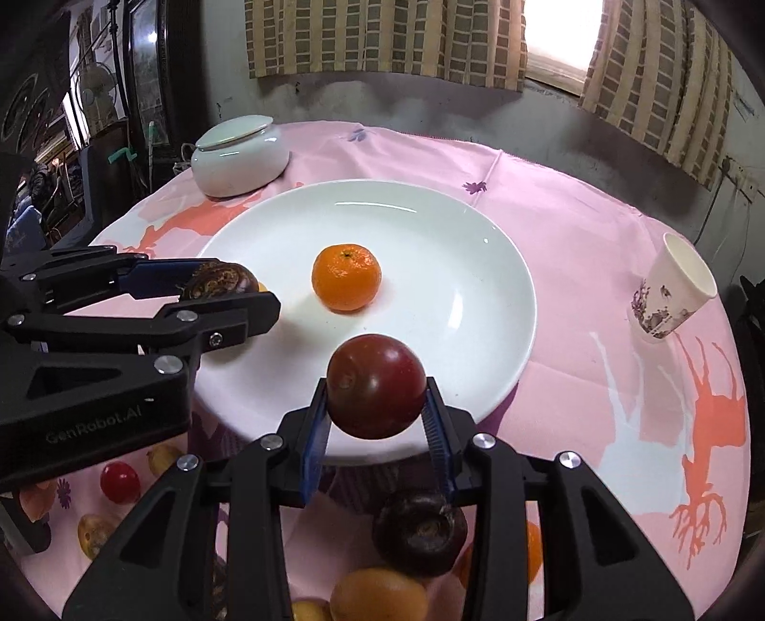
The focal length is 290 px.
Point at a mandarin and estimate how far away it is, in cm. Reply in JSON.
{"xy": [346, 274], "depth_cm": 18.0}
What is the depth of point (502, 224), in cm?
26.7
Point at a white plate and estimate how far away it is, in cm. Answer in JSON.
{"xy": [455, 296], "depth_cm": 21.0}
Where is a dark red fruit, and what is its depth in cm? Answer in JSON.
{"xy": [376, 378], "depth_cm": 9.3}
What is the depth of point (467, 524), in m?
0.12
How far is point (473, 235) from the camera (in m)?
0.23
